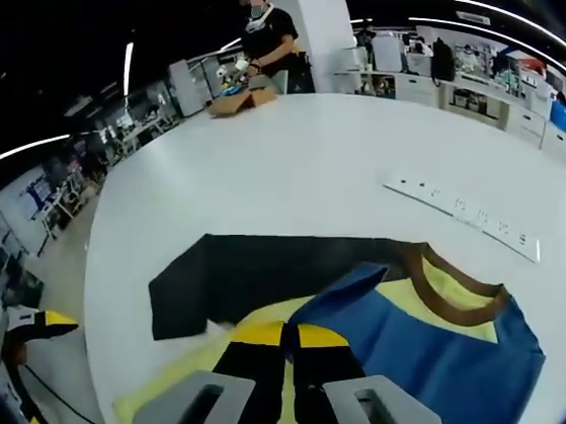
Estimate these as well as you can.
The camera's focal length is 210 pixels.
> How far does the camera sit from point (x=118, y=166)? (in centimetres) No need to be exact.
107 centimetres
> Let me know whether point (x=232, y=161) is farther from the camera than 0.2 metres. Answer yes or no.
yes
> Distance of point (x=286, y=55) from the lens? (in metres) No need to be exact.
1.05 metres
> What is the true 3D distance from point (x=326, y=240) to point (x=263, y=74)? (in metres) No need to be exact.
1.29 metres
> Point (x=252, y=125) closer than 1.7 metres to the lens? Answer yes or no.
yes
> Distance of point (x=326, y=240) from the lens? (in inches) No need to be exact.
10 inches
